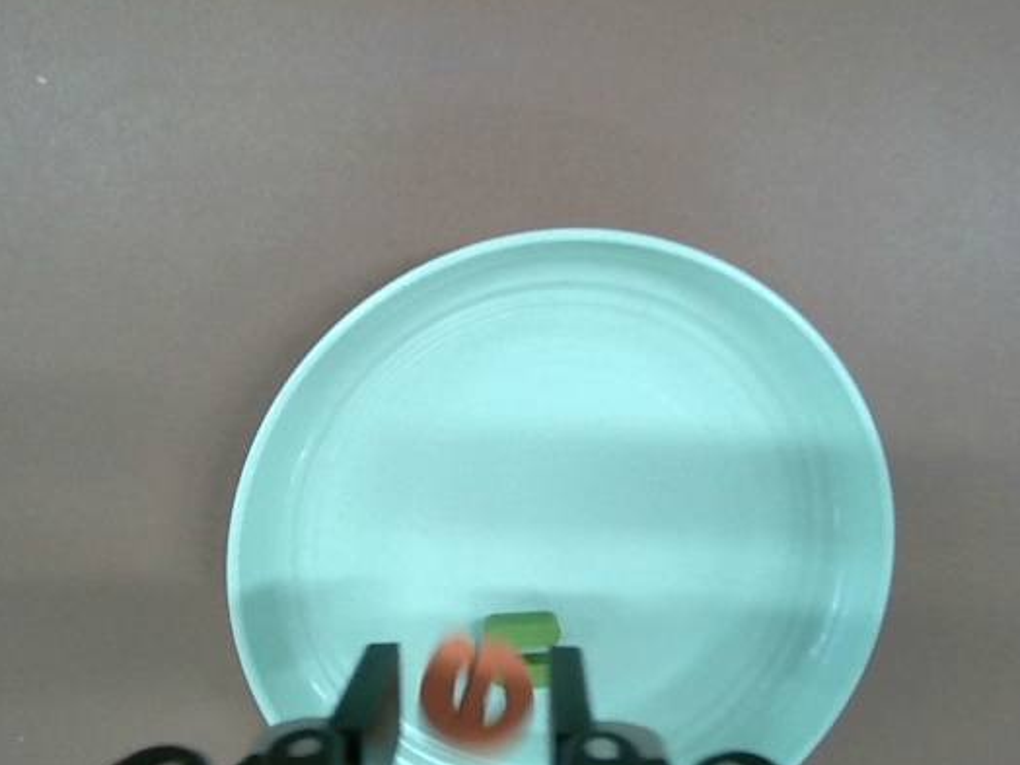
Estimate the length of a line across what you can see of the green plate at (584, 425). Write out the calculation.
Actual span ≈ 19.5 cm
Edge pixels: (242, 657), (868, 415)
Span in pixels = √((868 - 242)² + (657 - 415)²) = 671 px
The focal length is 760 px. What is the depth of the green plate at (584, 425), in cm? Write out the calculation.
Distance from the camera = focal length × actual span / span in pixels = 760 × 19.5 / 671 = 22.1 cm
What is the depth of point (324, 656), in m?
0.231
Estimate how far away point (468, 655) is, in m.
0.159
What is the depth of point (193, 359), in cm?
22.4
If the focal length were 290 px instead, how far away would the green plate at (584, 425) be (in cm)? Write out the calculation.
Distance from the camera = focal length × actual span / span in pixels = 290 × 19.5 / 671 = 8.4 cm
